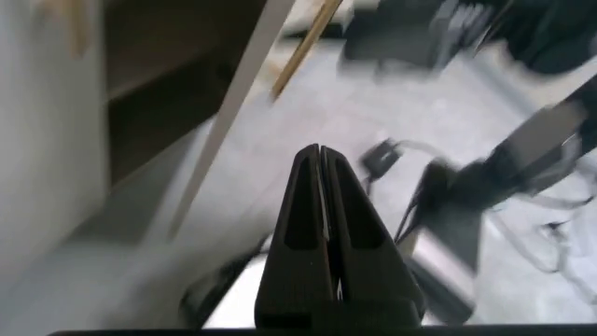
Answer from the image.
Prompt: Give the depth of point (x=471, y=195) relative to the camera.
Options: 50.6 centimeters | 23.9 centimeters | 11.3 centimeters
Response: 50.6 centimeters

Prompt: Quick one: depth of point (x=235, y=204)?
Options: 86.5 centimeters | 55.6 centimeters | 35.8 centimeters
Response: 86.5 centimeters

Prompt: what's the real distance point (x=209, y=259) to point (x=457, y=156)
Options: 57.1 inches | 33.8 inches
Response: 57.1 inches

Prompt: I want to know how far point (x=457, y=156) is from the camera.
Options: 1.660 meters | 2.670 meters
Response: 1.660 meters

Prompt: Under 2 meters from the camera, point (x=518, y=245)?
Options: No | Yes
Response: Yes

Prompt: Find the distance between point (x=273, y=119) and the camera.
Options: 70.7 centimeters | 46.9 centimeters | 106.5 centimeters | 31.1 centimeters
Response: 106.5 centimeters

